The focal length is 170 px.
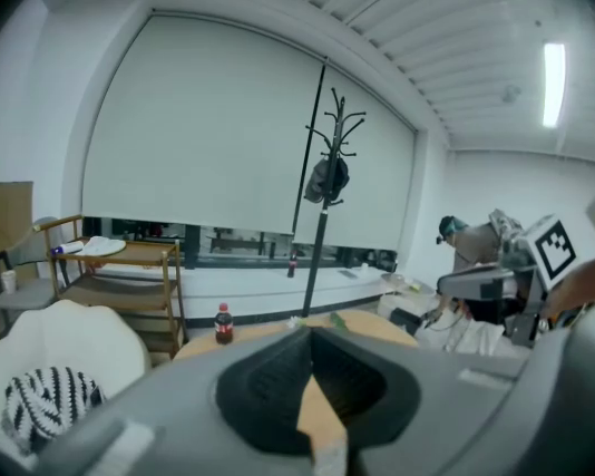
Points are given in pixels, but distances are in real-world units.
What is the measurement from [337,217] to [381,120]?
4.614 feet

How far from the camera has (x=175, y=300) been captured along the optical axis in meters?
0.977

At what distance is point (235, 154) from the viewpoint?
116.6 cm

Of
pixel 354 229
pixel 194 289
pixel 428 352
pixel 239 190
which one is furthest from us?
pixel 354 229

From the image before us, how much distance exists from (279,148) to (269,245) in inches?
49.58

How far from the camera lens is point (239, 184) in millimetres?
1226

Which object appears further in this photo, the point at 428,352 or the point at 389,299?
the point at 389,299

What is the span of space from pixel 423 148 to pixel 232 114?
256.9 cm

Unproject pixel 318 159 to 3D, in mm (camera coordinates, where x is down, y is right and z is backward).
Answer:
(-719, 184, -1460)

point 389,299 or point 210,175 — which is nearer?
point 210,175

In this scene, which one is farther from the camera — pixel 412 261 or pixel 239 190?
pixel 412 261

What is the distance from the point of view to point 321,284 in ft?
4.947

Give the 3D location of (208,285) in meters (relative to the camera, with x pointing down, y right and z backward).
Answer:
(0.339, -0.635, -1.107)

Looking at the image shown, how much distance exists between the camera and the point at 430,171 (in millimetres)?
2047

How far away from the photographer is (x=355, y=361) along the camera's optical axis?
0.213ft

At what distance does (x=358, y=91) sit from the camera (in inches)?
58.26

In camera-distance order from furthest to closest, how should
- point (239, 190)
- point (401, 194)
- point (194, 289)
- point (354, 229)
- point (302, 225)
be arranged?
1. point (401, 194)
2. point (354, 229)
3. point (302, 225)
4. point (239, 190)
5. point (194, 289)

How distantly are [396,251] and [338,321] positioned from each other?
1.984 meters

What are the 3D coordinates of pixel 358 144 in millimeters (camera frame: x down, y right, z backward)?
(-1009, 638, -1606)

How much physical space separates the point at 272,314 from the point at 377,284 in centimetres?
133.1

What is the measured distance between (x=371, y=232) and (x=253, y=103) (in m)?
1.809

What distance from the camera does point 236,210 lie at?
1.257 meters

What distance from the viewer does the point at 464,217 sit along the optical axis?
212.9 centimetres
